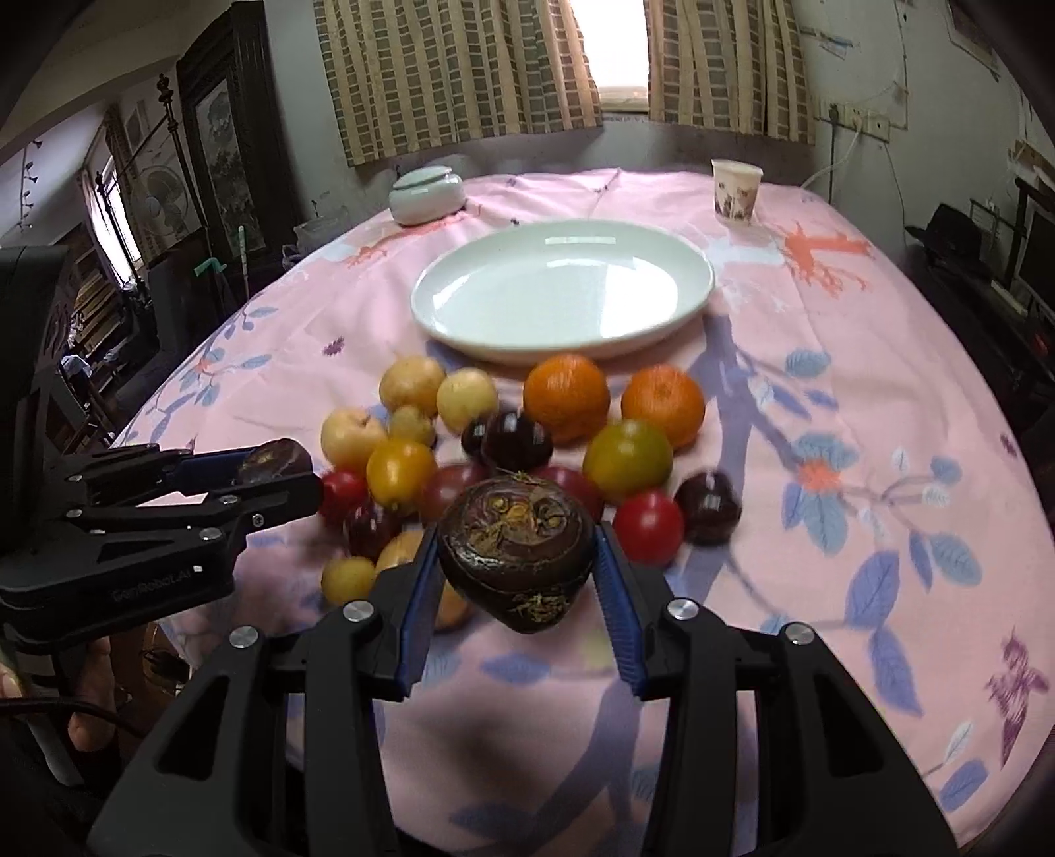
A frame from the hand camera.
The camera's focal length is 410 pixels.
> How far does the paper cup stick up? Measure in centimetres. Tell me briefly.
The paper cup rises 7.5 cm from the work surface.
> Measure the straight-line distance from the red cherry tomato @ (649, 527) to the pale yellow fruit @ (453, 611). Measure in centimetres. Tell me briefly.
The red cherry tomato @ (649, 527) and the pale yellow fruit @ (453, 611) are 8.3 cm apart.
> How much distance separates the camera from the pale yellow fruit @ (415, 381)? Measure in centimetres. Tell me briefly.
From the viewpoint of this photo, the pale yellow fruit @ (415, 381) is 24.2 cm away.
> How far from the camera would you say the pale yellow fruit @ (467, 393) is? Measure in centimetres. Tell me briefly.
In camera coordinates, the pale yellow fruit @ (467, 393) has a depth of 22.5 cm.
